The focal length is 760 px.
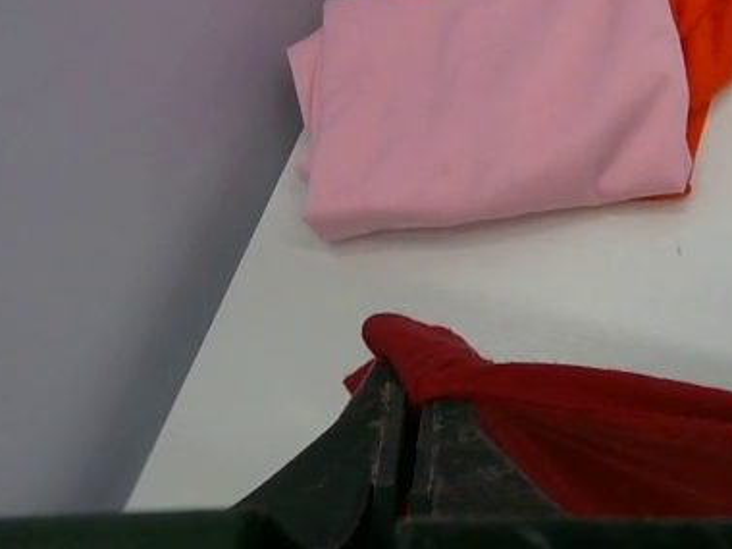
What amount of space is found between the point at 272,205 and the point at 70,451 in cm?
20.4

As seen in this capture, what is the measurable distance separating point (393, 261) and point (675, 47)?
0.697 ft

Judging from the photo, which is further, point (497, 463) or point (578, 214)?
point (578, 214)

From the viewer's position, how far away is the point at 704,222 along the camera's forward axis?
0.435 metres

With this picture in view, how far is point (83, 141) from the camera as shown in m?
0.438

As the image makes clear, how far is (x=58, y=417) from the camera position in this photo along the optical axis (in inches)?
18.39

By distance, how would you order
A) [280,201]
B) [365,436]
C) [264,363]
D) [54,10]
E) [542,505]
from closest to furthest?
[542,505] < [365,436] < [54,10] < [264,363] < [280,201]

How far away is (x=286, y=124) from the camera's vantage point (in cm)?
59.5

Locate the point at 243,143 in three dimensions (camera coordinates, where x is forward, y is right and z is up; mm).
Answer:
(559, -87, 94)

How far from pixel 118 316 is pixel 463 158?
0.236m

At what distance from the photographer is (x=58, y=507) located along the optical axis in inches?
19.01

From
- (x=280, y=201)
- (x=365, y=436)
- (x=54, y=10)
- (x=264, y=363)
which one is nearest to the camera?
(x=365, y=436)

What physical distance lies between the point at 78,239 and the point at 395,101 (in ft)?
0.673

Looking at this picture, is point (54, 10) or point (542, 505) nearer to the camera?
point (542, 505)

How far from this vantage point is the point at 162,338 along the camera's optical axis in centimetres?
52.7

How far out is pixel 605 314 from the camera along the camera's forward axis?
0.430 m

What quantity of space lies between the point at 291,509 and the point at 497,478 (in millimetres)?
24

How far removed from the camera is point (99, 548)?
35 mm

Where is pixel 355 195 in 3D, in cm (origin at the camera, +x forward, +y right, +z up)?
(46.6, -0.6, 4.8)

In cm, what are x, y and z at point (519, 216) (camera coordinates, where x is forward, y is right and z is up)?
(47.4, 9.8, 3.7)

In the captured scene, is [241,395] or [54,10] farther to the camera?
[241,395]

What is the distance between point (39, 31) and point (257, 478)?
26.8cm

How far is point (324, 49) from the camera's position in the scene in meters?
0.515
